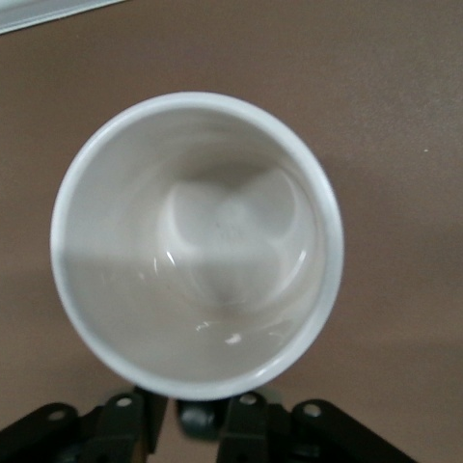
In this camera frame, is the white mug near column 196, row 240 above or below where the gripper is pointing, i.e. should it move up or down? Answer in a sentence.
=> It's up.
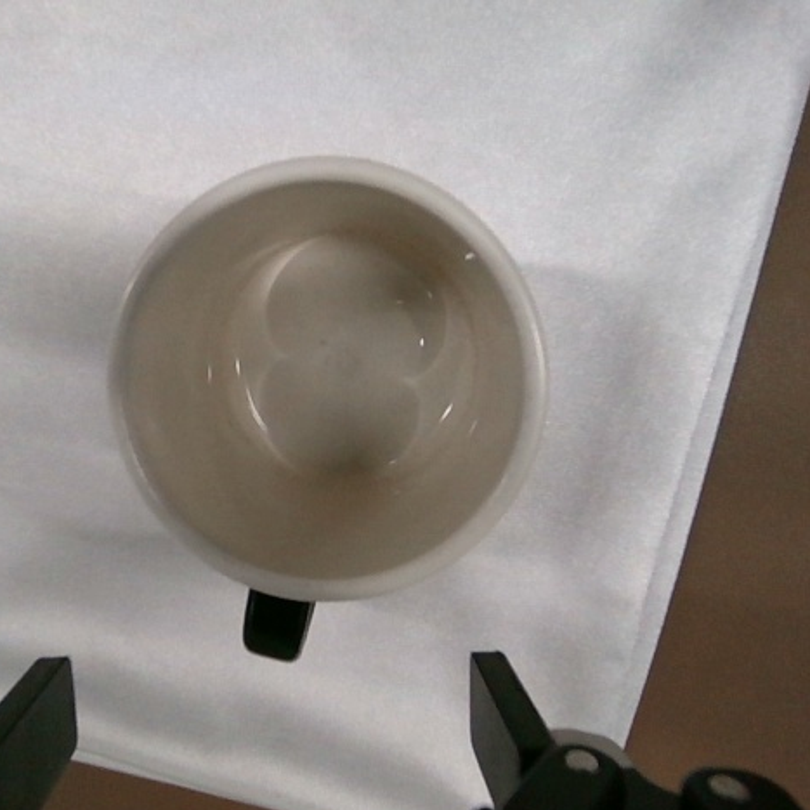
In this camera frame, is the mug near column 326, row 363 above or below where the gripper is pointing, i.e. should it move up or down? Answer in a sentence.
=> It's up.
